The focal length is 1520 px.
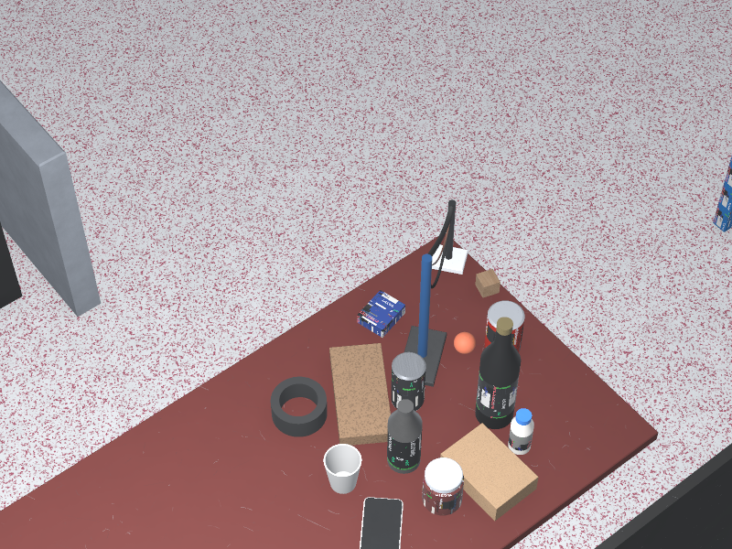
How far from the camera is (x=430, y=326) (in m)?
3.137

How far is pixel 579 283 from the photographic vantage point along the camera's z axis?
13.050ft

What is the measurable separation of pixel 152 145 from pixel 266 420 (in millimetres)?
1494

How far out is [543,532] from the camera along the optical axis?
139.08 inches

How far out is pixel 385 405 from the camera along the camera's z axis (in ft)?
9.777

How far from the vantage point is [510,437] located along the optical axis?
9.609 feet

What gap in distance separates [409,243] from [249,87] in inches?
29.13

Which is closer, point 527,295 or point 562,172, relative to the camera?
point 527,295

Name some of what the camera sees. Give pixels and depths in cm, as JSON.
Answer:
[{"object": "block", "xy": [488, 283], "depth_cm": 315.7}, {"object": "bottle", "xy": [498, 379], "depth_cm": 284.6}]

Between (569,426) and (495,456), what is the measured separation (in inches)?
7.32

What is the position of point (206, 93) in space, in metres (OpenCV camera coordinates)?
(-0.462, -0.522, 4.403)

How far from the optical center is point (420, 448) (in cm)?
289.1

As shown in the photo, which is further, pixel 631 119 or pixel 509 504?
pixel 631 119

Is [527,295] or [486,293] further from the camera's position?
[527,295]

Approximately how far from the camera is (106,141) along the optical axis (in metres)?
4.289

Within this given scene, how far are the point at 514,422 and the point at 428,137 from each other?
1559 mm

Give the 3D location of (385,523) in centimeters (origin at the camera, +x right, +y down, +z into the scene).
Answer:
(3.7, 46.6, 284.8)

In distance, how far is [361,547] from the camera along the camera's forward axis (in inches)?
110.93
